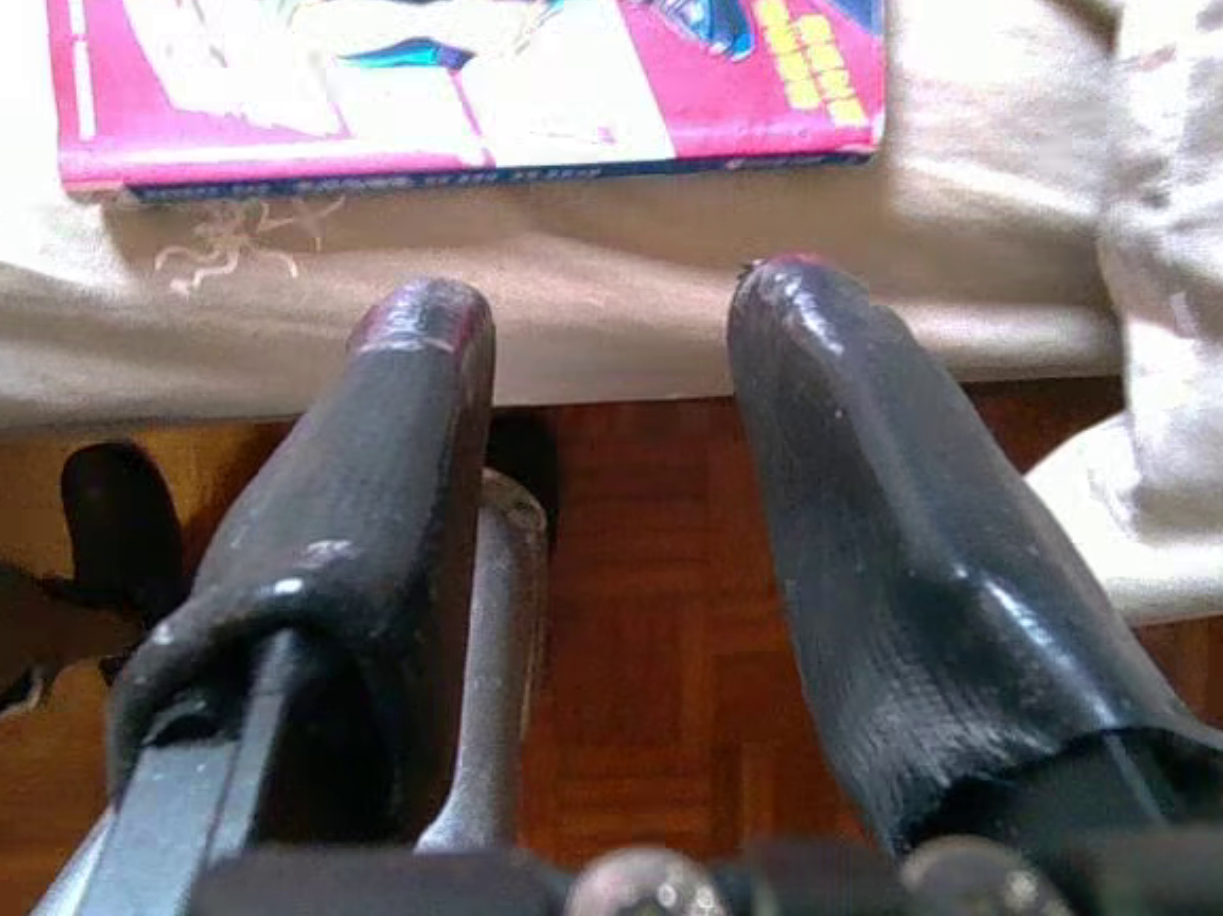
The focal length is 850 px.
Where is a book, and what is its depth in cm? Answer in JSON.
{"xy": [469, 24], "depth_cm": 21.1}
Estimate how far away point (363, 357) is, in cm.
7.4
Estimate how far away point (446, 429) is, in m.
0.07
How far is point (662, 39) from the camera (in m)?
0.21
